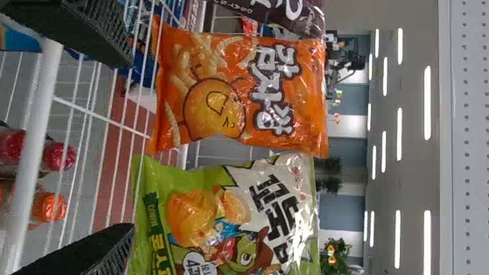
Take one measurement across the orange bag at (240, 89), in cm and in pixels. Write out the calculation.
Real size ≈ 21.4 cm
Edge pixels: (157, 88), (324, 91)
Size in pixels = sqrt((324 - 157)^2 + (91 - 88)^2) = 167 px
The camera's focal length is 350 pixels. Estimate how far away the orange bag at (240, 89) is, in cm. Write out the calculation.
Depth = focal length * real size / size in pixels = 350 * 21.4 / 167 = 44.9 cm
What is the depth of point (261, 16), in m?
0.47
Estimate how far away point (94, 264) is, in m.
0.12
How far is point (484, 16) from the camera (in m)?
0.46
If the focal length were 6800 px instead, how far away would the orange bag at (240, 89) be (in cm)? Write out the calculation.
Depth = focal length * real size / size in pixels = 6800 * 21.4 / 167 = 871.4 cm
